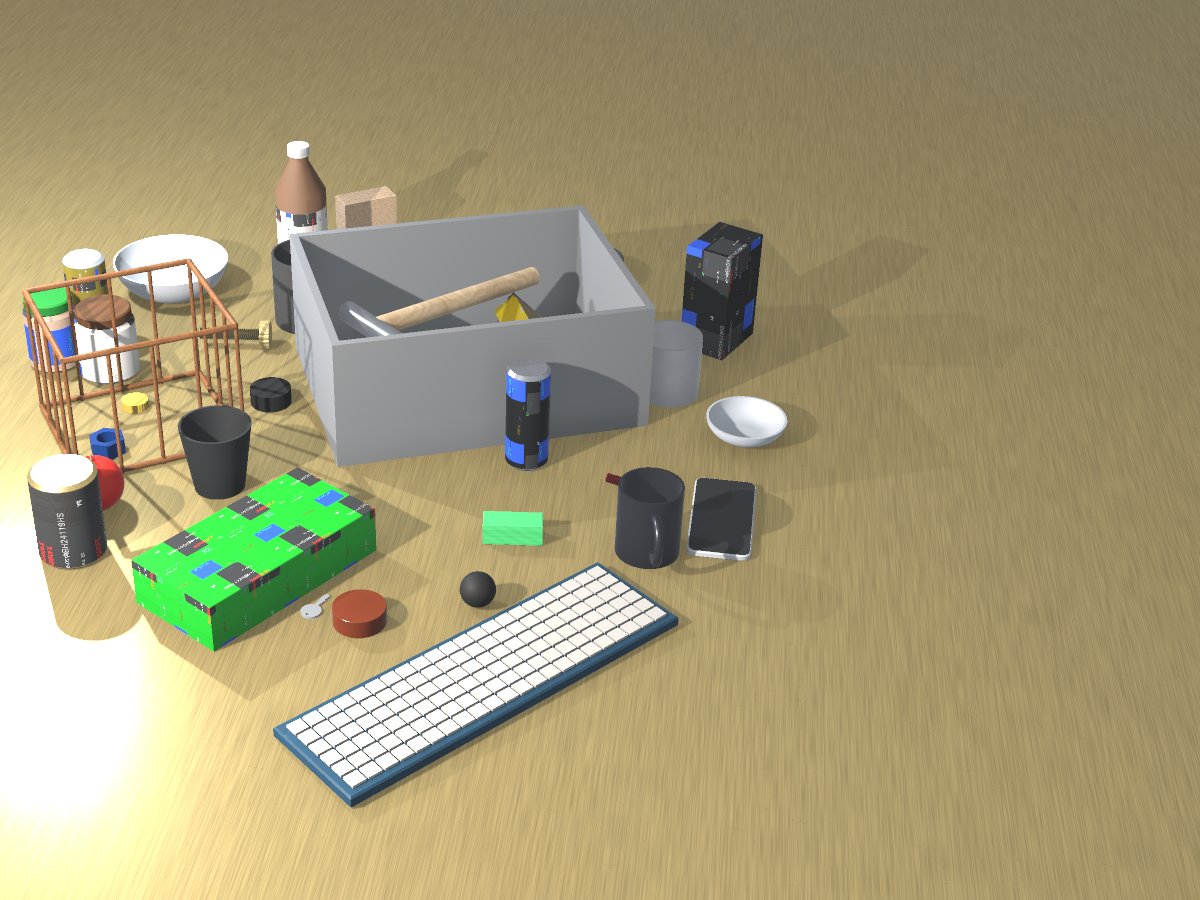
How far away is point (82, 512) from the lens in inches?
76.34

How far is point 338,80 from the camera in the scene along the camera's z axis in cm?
321.1

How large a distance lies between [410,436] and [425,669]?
1.390 feet

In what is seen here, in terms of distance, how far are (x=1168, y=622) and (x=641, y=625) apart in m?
0.592

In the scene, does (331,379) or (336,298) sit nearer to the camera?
(331,379)

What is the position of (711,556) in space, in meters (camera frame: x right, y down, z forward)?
(0.128, 0.122, 2.042)

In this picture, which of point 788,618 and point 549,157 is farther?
point 549,157

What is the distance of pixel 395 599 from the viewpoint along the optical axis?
1.955 m

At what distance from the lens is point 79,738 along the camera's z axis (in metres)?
1.749

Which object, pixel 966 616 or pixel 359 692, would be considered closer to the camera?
pixel 359 692

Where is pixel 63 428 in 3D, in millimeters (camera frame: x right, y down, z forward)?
(-639, -26, 2119)

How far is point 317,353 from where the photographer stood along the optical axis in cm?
220.5

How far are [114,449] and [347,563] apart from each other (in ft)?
1.208

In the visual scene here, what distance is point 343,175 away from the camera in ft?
9.424

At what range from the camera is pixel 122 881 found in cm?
159.6

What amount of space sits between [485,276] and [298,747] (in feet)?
2.887

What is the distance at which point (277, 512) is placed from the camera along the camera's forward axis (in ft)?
6.496
